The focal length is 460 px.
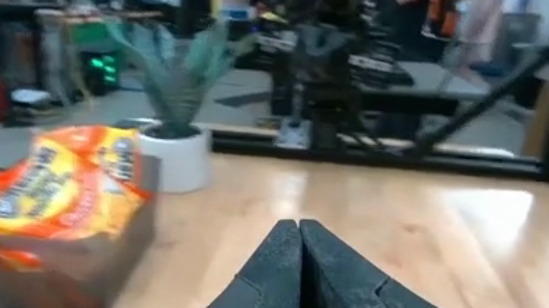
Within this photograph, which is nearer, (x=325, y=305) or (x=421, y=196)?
(x=325, y=305)

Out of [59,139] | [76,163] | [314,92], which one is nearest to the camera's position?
[76,163]

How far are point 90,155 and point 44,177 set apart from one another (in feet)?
0.289

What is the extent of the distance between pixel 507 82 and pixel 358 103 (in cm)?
22.1

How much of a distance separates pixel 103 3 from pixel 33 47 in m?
0.965

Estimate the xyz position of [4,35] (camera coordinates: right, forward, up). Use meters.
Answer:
(-2.430, 4.032, 1.065)

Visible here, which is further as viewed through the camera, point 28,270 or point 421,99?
point 421,99

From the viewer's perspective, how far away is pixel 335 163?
2.472 feet

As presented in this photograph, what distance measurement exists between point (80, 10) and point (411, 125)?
464.3cm

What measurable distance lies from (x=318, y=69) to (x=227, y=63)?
0.408ft

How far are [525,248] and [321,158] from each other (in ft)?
1.090

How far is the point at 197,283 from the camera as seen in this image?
16.14 inches

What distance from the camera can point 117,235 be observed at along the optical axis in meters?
0.370

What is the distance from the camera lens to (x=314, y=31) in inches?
22.45

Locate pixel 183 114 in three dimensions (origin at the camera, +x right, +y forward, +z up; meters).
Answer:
(-0.120, 0.599, 0.051)

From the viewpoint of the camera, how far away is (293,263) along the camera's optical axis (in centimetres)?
8.1

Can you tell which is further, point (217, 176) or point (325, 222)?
point (217, 176)

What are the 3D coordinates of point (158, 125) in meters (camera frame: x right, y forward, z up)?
(-0.160, 0.624, 0.038)

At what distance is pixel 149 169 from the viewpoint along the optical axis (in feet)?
1.565

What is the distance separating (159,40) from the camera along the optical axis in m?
0.625

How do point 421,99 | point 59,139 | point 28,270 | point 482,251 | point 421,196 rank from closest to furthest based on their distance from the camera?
point 28,270 → point 59,139 → point 482,251 → point 421,196 → point 421,99

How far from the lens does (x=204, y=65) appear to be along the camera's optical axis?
0.582 metres

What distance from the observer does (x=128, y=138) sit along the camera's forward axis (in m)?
0.477
